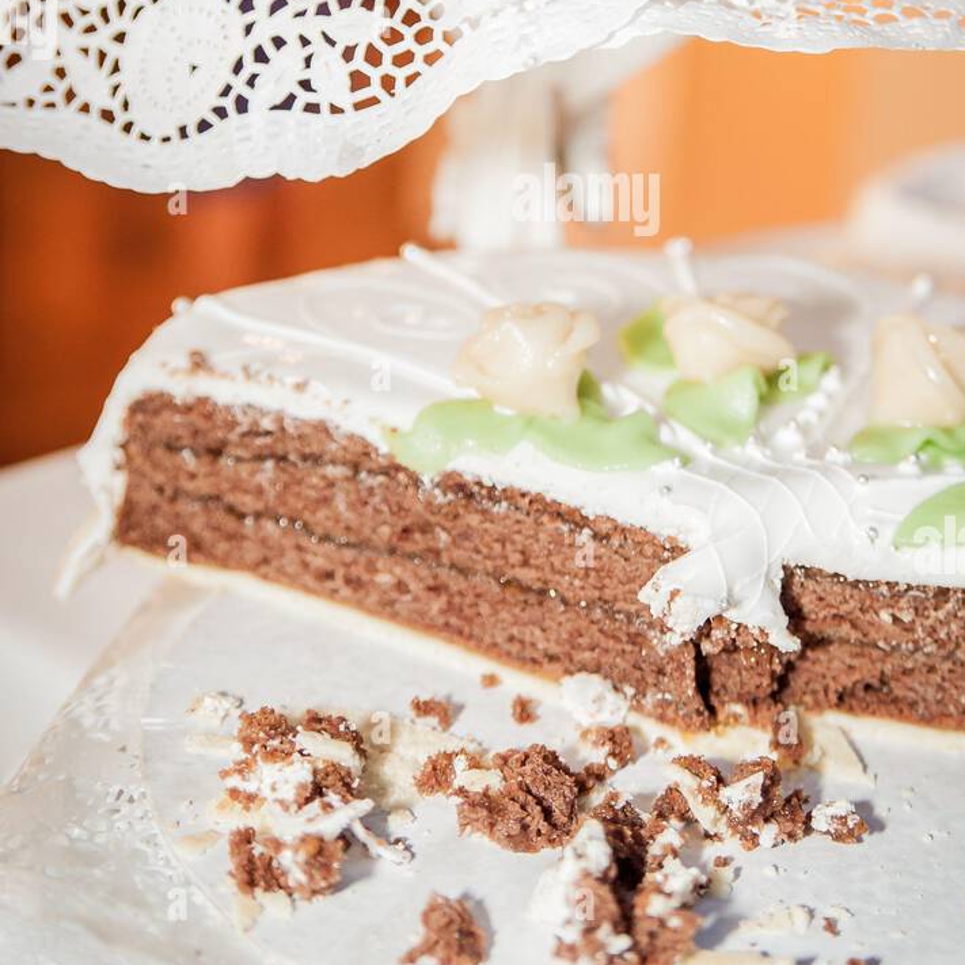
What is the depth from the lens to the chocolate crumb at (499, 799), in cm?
64.5
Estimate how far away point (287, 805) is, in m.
0.639
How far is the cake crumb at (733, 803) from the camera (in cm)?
64.7
